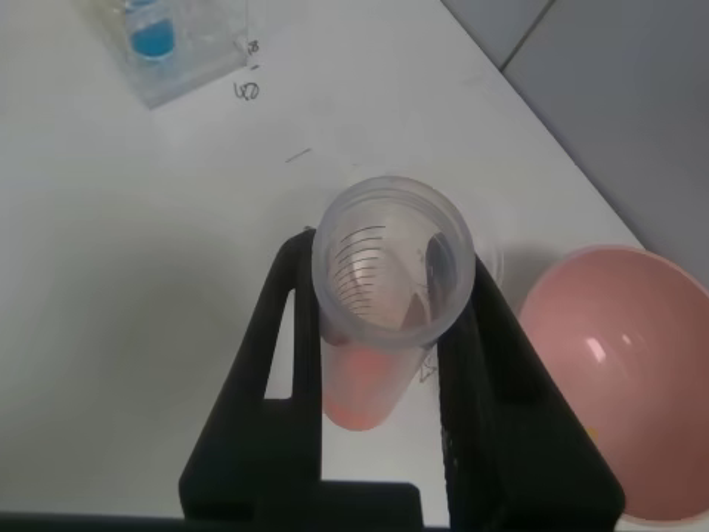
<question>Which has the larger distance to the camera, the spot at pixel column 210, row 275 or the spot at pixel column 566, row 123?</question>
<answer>The spot at pixel column 566, row 123.</answer>
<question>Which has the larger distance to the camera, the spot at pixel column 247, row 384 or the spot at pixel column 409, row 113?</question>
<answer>The spot at pixel column 409, row 113.</answer>
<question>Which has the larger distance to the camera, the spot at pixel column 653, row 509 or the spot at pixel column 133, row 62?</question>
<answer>The spot at pixel column 133, row 62.</answer>
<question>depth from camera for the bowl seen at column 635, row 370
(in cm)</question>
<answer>Roughly 32.5 cm.</answer>
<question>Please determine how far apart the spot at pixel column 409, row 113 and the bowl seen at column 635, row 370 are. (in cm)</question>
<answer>Roughly 24.2 cm.</answer>
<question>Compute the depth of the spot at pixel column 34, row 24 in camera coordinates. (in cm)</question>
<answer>Roughly 32.6 cm.</answer>
